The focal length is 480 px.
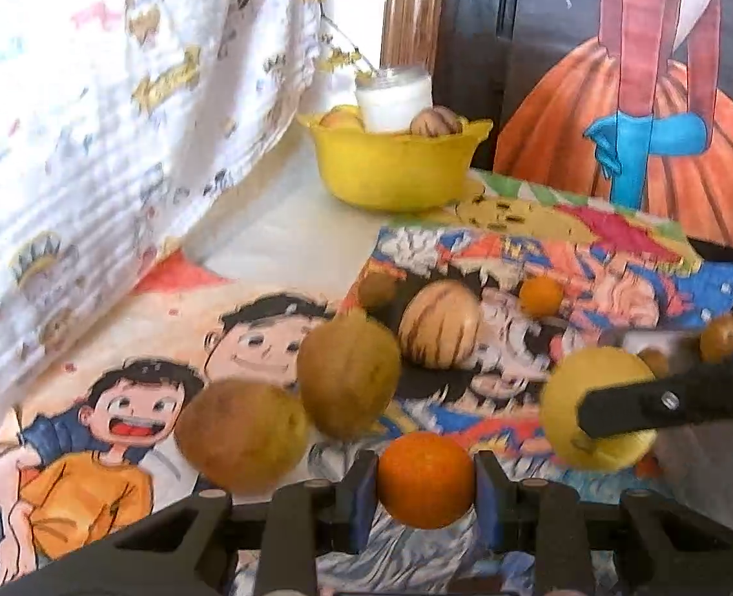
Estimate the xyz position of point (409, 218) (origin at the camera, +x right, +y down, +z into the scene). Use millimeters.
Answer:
(46, -87, 522)

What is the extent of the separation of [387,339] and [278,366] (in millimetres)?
85

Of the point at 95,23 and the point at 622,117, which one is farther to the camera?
the point at 622,117

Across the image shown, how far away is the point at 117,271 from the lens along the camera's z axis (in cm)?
27.0

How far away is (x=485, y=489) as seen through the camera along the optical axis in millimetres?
109

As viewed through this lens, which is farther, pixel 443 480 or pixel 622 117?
pixel 622 117

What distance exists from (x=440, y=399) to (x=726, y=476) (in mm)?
183

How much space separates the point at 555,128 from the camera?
0.80 meters

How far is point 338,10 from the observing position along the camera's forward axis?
1.915 feet

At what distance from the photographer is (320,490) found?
3.93 inches

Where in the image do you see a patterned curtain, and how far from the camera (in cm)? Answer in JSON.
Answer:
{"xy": [66, 93], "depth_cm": 18.9}

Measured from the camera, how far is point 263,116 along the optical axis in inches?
16.21

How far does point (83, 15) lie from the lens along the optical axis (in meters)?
0.18

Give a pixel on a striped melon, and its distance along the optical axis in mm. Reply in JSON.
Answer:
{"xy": [441, 322], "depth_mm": 276}

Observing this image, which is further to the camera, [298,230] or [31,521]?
[298,230]

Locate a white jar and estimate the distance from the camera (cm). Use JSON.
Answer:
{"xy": [394, 103], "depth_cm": 46.4}

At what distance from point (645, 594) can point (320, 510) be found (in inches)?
2.72

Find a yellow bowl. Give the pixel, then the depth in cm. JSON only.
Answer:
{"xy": [396, 170], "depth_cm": 47.5}

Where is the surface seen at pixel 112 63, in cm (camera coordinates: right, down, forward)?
(-14.1, -12.9, 21.2)

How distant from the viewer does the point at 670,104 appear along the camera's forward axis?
70.9 centimetres

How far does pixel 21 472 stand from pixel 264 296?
222mm
